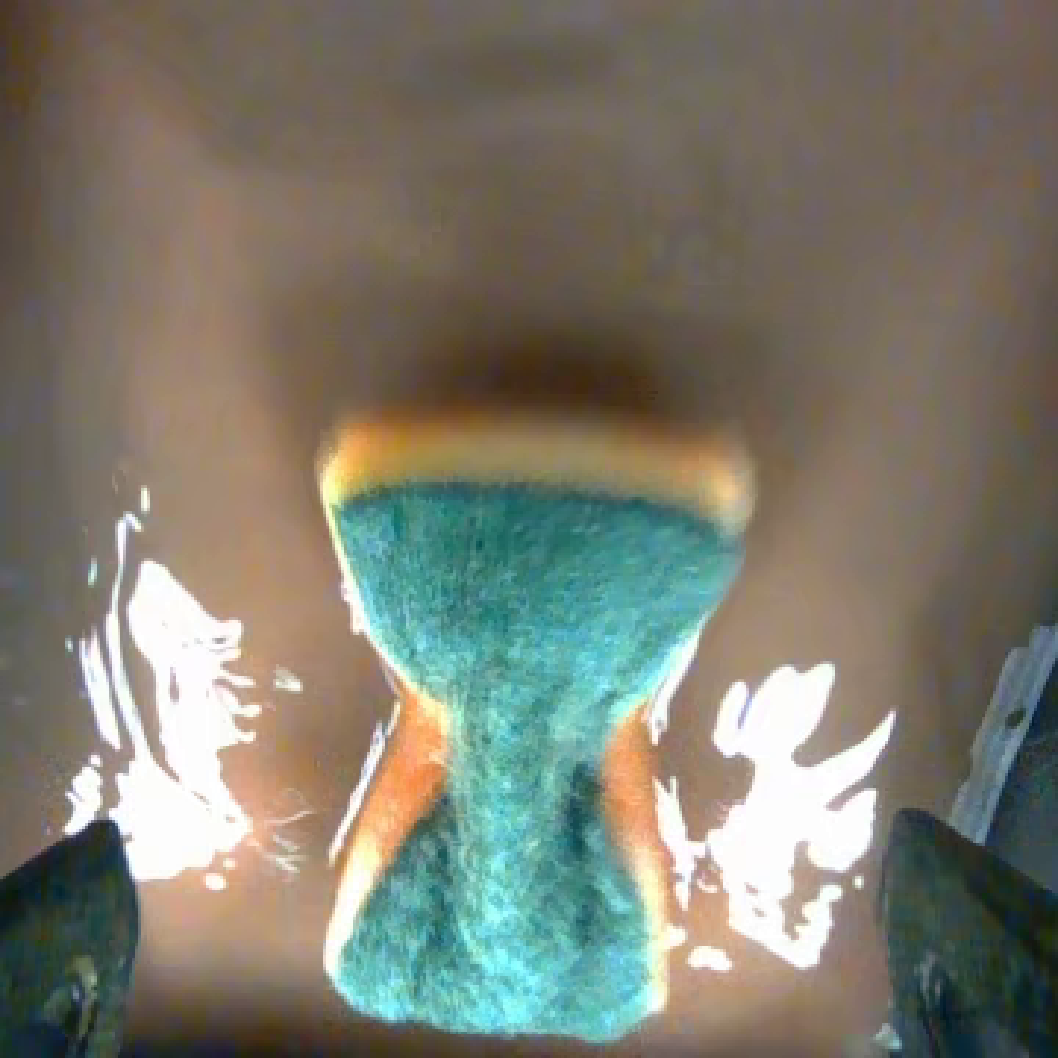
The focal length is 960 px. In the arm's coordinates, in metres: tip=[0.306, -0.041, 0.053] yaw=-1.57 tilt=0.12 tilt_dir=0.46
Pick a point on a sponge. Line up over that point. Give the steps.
Sponge: pixel (533, 530)
Spot straight below the gripper: (519, 703)
Offset right in the image ≈ 0.001 m
Offset up in the image ≈ 0.024 m
Image right, in the arm's axes = (cos(yaw), sin(yaw)) = (cos(-1.57), sin(-1.57)) = (0.001, -1.000)
Image up, in the arm's axes = (-sin(yaw), cos(yaw)) = (1.000, 0.001)
Move = offset right × image right + offset up × image up = 0.001 × (0.001, -1.000) + 0.024 × (1.000, 0.001) = (0.024, -0.001) m
New position = tip + move = (0.306, -0.041) + (0.024, -0.001) = (0.330, -0.042) m
Length of the move = √(0.024² + (-0.001)²) = 0.024 m
Already lined up (within 0.02 m)? 0.024 ≥ 0.02, so no
